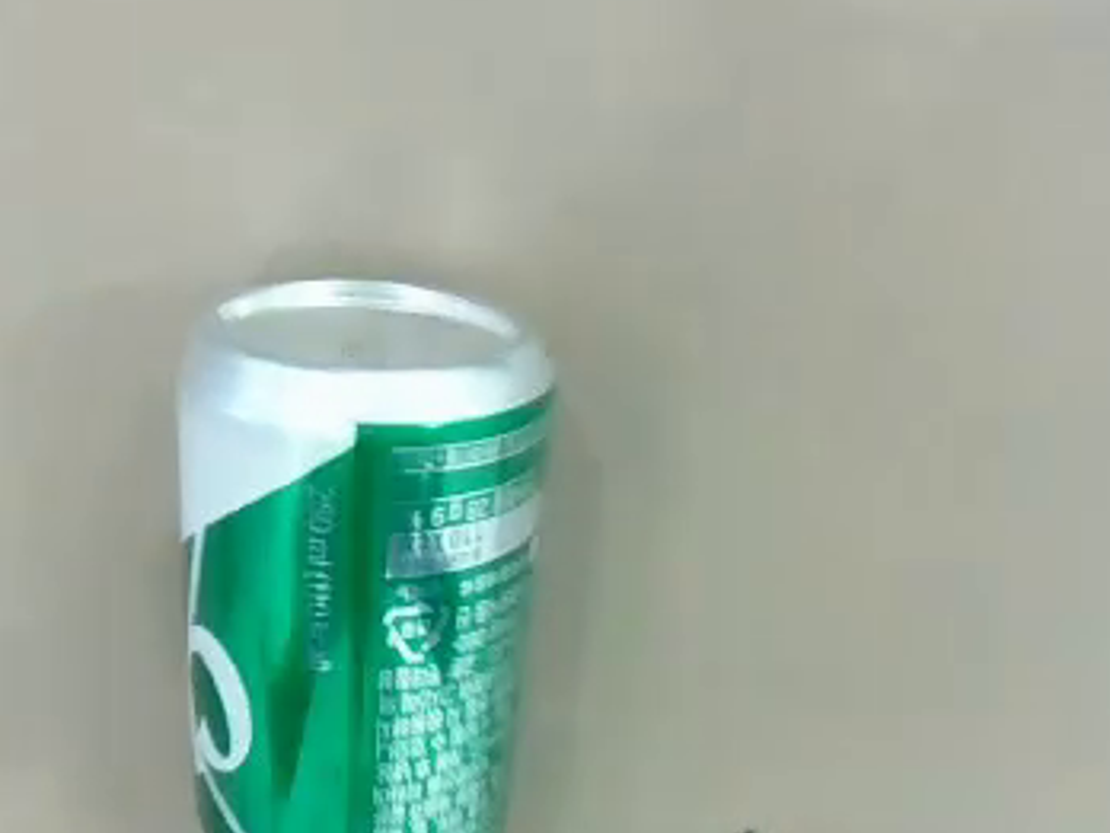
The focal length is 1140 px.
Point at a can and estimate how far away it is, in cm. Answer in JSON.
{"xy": [362, 416], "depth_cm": 14.1}
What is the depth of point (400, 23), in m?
0.16
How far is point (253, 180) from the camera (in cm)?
17.5
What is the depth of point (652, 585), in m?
0.21
